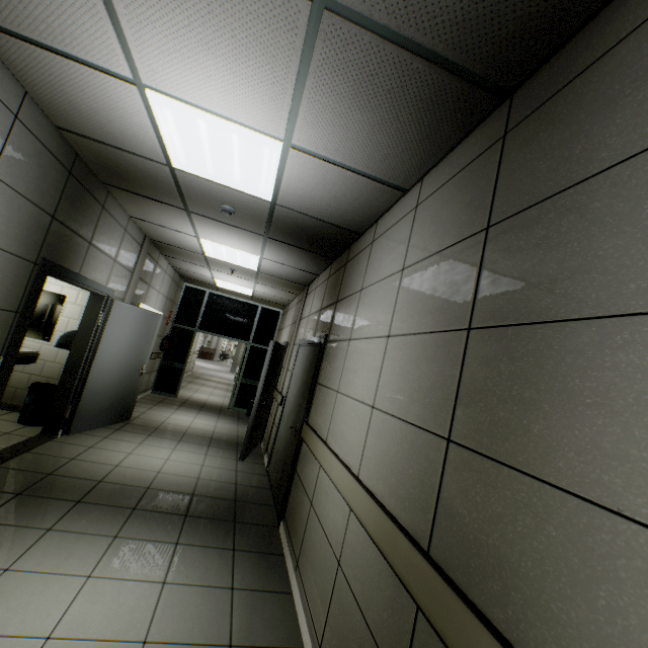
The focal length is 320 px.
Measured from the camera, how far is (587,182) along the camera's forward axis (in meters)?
1.07

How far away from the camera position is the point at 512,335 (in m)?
1.19

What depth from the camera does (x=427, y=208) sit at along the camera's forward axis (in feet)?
7.12

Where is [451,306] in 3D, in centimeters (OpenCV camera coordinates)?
(63, -9, 161)

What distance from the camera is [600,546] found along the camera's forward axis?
77 cm

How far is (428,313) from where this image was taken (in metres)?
1.80

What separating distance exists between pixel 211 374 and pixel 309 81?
61.1 feet

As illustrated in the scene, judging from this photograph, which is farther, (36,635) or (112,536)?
(112,536)

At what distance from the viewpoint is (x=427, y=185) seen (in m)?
2.27

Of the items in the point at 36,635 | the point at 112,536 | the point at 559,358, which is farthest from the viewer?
the point at 112,536

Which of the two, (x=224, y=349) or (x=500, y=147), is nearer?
(x=500, y=147)

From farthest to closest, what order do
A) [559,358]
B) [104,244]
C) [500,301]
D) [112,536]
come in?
[104,244], [112,536], [500,301], [559,358]

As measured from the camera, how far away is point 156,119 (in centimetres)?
244

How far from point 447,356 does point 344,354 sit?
1551mm

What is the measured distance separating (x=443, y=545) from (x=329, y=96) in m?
2.27

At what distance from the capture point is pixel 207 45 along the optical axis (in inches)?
67.7

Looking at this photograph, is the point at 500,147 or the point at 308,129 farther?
the point at 308,129

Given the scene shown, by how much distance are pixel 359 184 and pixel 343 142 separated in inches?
18.6

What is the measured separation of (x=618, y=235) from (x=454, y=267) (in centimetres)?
77

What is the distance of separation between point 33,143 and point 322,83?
8.51 feet

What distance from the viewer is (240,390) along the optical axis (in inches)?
385

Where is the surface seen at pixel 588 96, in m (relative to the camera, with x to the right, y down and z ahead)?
(0.94, -0.81, 1.15)

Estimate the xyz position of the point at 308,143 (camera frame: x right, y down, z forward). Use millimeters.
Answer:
(-111, -1274, 2283)
